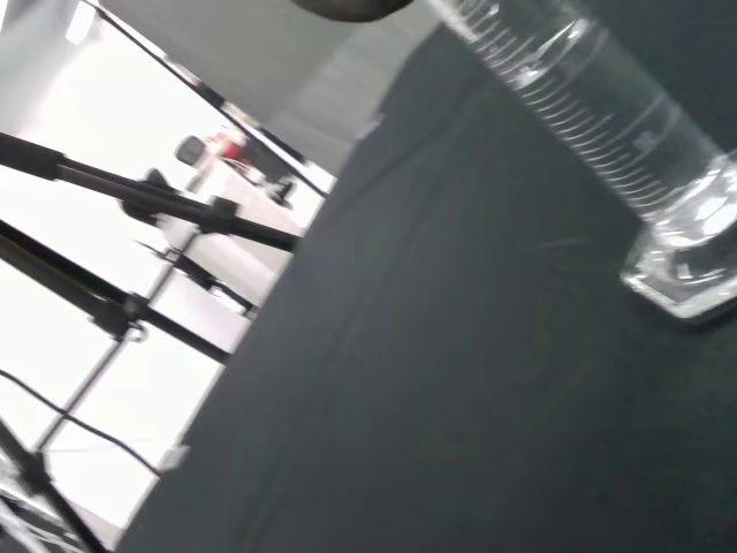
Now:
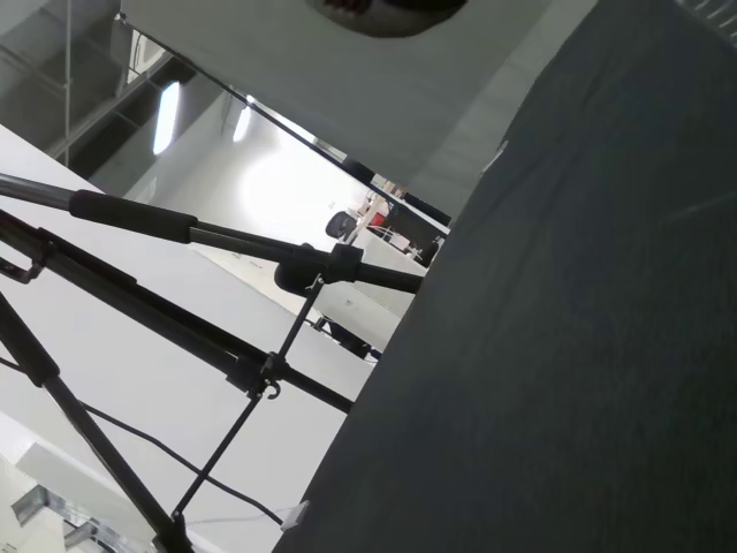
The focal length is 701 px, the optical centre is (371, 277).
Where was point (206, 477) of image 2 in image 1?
[67, 416]
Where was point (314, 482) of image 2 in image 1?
[193, 428]
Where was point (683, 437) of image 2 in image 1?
[530, 435]
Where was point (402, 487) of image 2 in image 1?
[291, 444]
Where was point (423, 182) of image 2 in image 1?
[284, 121]
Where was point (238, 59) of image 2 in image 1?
out of view
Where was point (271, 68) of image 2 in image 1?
out of view
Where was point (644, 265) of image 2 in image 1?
[506, 289]
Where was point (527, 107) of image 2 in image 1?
[401, 84]
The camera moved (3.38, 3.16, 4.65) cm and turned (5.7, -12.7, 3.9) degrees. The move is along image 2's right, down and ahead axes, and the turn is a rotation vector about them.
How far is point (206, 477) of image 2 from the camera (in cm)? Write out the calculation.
Match in image 1: (67, 416)
Lens distortion: small
Without the rotation = (67, 416) rotated by (-5.7, 12.7, -3.9) degrees = (245, 493)
Parallax in x = 245 - 206 = 39 px
Pixels from centre = 245 - 371 = -126 px
Depth = (focal length * move right - pixels from centre * move ahead) / parallax = (701 * 3.38 - (-126) * 4.65) / 39 = (2369.38 - (-585.9)) / 39 = 2955.28 / 39 = 75.8 cm
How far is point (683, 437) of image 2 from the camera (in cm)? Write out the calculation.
Match in image 1: (530, 435)
Lens distortion: small
Without the rotation = (530, 435) rotated by (-5.7, 12.7, -3.9) degrees = (727, 509)
Parallax in y = 509 - 437 = 72 px
Pixels from centre = 509 - 277 = 232 px
Depth = (focal length * move down - pixels from centre * move ahead) / parallax = (701 * 3.16 - 232 * 4.65) / 72 = (2215.16 - 1078.8) / 72 = 1136.36 / 72 = 15.8 cm
